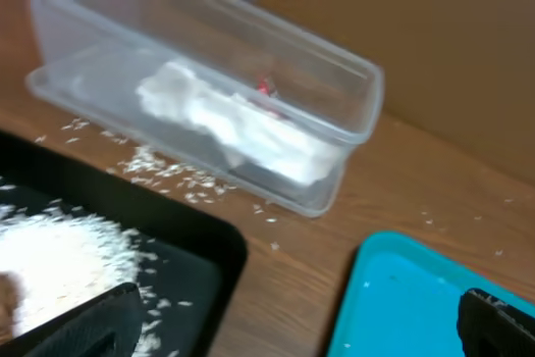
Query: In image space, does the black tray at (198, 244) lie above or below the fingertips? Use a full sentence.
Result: The black tray at (198, 244) appears above the fingertips in the photo.
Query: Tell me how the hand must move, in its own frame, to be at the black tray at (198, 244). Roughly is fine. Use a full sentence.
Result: Go 8 cm to the left, 8 cm down and 13 cm forward.
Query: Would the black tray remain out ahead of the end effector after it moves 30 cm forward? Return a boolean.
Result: false
